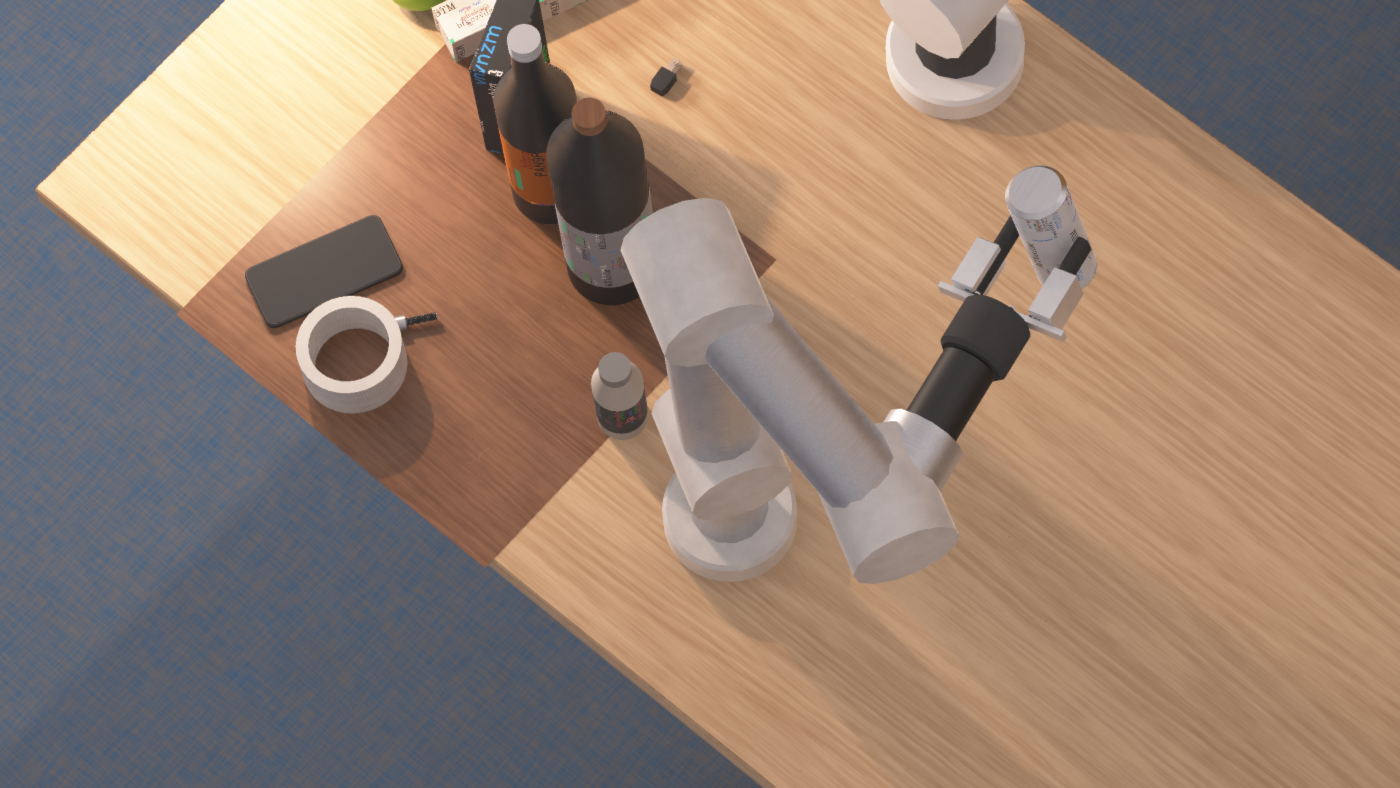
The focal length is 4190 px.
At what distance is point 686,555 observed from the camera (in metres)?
3.822

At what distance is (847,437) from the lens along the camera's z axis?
3416 millimetres

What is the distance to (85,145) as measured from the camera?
4058 mm

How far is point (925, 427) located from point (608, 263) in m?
0.519

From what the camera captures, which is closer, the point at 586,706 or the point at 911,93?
the point at 911,93

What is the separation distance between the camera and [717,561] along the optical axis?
3.815 metres

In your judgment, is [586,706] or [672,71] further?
[586,706]

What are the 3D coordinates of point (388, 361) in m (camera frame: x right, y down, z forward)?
(-0.290, -0.030, 3.897)

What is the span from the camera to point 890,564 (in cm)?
345.9

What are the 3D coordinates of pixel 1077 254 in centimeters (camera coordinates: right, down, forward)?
(31.8, -11.7, 352.7)

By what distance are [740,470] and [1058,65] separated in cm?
63.5

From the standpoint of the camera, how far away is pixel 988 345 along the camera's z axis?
3489 millimetres

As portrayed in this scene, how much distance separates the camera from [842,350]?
3931mm

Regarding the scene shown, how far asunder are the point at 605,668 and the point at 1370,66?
3.754 feet

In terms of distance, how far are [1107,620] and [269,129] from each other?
945mm

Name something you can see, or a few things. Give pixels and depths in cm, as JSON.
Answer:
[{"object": "bolt", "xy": [414, 320], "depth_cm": 395.4}, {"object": "bottle", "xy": [531, 121], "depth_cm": 381.7}]

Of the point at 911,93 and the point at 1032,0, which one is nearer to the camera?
the point at 911,93

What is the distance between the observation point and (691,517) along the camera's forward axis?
383.4cm
